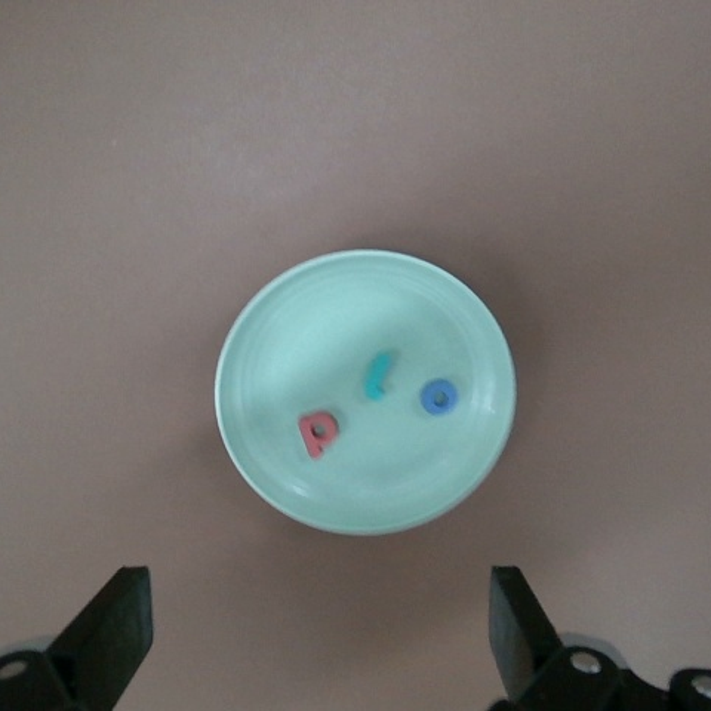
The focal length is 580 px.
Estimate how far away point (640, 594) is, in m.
0.461
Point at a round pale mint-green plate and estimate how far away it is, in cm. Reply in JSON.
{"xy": [302, 347], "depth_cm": 38.5}
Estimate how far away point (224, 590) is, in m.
0.438
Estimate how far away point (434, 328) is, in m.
0.385
